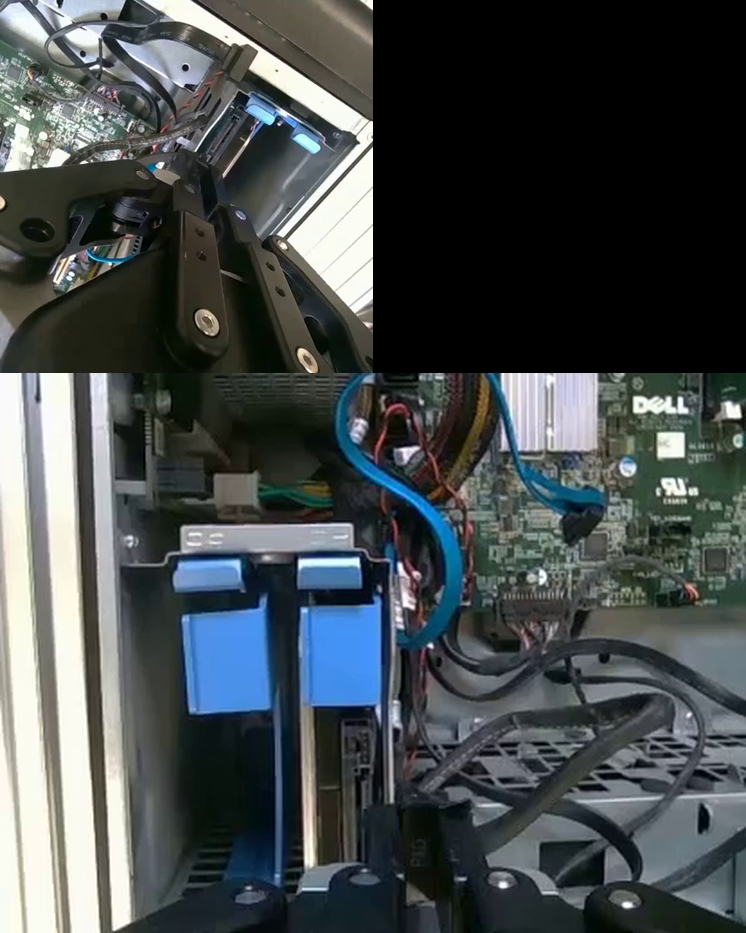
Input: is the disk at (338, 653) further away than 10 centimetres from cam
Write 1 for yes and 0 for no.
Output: 1
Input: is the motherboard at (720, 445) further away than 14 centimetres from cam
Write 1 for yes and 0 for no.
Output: 1
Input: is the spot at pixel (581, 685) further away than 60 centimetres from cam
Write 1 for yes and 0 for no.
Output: 0
